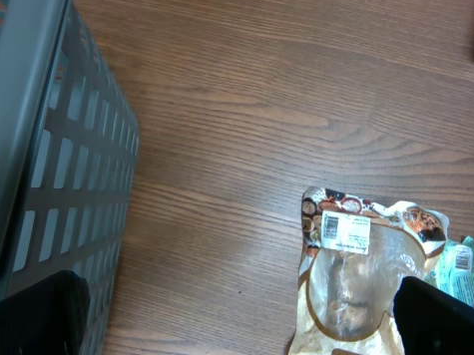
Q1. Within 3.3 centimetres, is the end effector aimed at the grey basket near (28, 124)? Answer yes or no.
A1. no

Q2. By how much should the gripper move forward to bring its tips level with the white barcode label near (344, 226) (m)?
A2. 0.211 metres

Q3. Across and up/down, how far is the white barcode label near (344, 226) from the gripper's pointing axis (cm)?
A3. 11.1 centimetres right / 12.4 centimetres down

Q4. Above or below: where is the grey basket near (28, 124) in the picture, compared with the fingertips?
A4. above

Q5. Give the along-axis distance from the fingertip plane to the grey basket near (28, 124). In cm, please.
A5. 3.3 centimetres

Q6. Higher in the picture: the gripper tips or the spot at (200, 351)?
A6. the gripper tips

